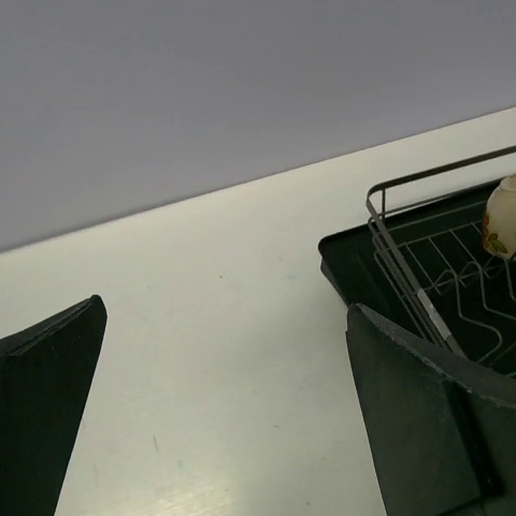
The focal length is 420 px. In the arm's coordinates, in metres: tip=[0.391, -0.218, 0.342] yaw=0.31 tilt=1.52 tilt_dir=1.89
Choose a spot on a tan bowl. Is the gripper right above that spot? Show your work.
Tan bowl: at (514, 198)
Where the gripper would land: (253, 476)
Offset right in the picture ≈ 0.267 m
Offset up in the picture ≈ 0.230 m
Picture right, in the arm's axes = (cos(yaw), sin(yaw)) = (cos(0.31), sin(0.31)) = (0.952, 0.305)
Picture up, in the arm's axes = (-sin(yaw), cos(yaw)) = (-0.305, 0.952)
Move = offset right × picture right + offset up × picture up = 0.267 × (0.952, 0.305) + 0.230 × (-0.305, 0.952) = (0.184, 0.300) m
Target = tip + move = (0.391, -0.218) + (0.184, 0.300) = (0.575, 0.082) m
Distance to move = √(0.184² + 0.300²) = 0.352 m
Lined up (within 0.02 m)? 0.352 ≥ 0.02, so no
